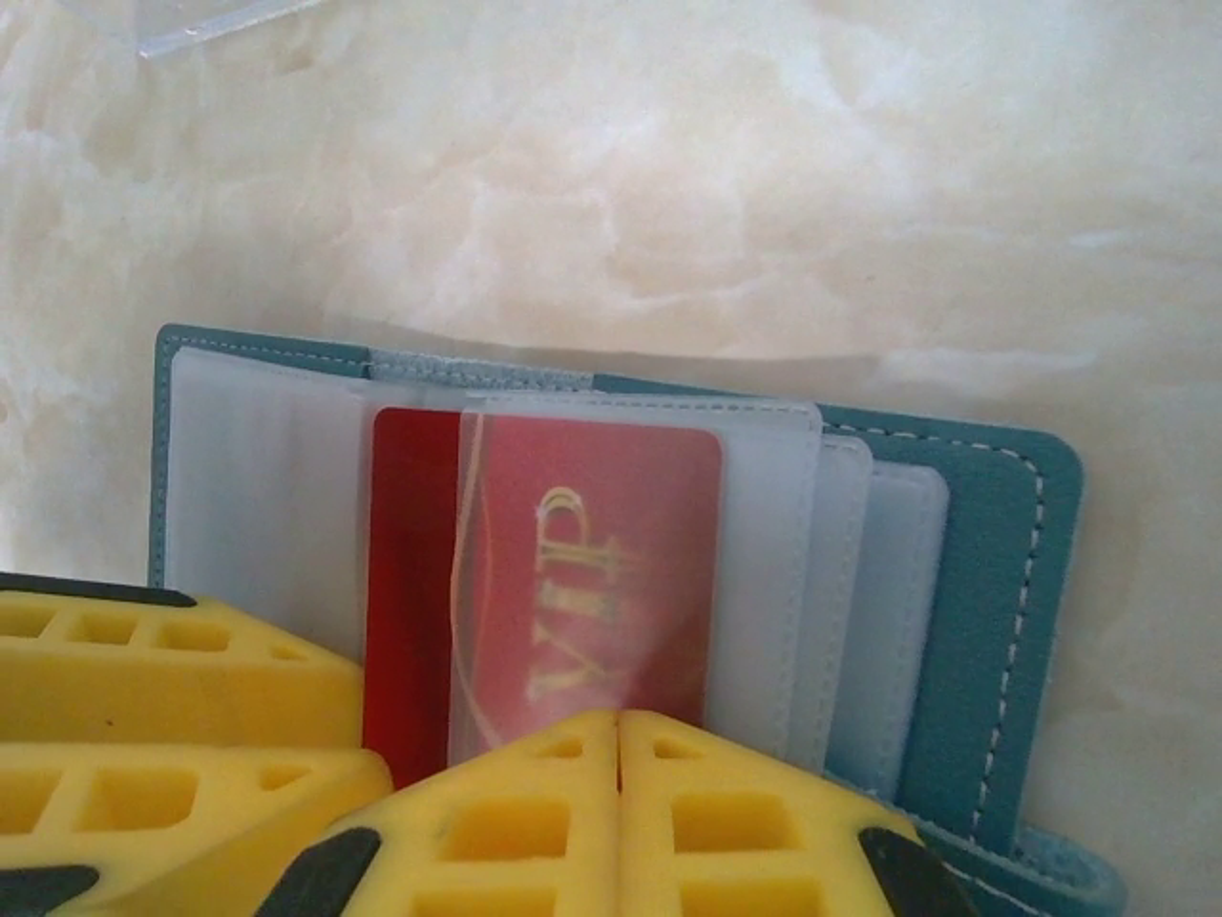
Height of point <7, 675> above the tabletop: 0.048 m
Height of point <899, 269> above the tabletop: 0.000 m
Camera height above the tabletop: 0.091 m
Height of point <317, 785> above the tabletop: 0.033 m
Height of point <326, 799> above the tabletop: 0.033 m
